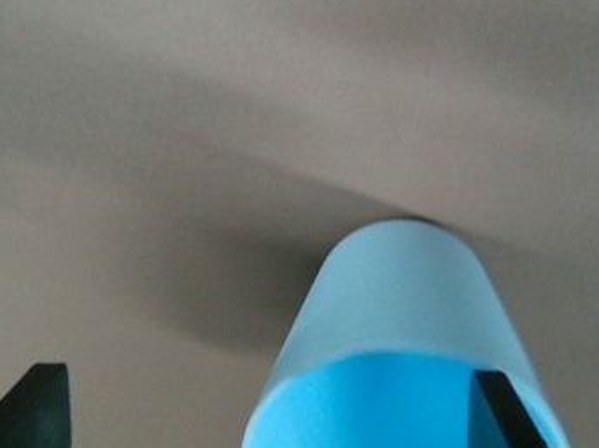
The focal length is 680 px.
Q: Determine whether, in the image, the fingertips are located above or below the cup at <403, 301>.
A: Below.
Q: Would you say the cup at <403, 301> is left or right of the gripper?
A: Right.
